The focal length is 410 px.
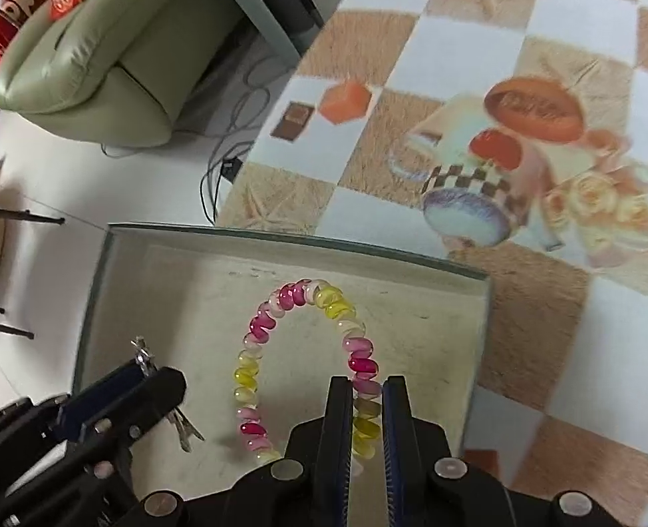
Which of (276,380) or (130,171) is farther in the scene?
(130,171)

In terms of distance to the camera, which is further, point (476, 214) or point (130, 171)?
point (130, 171)

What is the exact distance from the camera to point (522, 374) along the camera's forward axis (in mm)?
153

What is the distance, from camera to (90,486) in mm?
97

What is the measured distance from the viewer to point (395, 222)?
0.634 ft

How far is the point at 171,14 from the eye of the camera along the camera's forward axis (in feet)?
2.377

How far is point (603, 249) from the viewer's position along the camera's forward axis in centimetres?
15.0

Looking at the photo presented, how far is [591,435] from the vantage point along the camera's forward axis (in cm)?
13.3

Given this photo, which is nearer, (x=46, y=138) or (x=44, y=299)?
(x=44, y=299)

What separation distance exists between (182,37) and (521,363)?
940 mm

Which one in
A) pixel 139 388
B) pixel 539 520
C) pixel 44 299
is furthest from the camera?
pixel 44 299

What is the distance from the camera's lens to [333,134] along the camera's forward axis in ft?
0.720

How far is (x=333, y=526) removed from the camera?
0.062 m

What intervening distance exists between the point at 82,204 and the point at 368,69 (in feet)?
4.534

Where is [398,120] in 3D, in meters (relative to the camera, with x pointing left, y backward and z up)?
(-0.038, -0.207, 0.076)

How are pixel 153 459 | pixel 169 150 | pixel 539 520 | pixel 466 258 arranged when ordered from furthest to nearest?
pixel 169 150, pixel 153 459, pixel 466 258, pixel 539 520

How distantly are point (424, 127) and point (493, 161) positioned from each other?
0.041 metres

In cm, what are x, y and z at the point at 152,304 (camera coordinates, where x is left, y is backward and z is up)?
(10.6, -23.7, -2.4)

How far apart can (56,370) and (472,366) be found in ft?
4.665

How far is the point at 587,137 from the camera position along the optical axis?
164mm

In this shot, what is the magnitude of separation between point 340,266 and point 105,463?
12.6cm

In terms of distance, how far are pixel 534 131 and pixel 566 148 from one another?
0.018 meters

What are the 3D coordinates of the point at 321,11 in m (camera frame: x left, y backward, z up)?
(0.020, -0.884, 0.626)
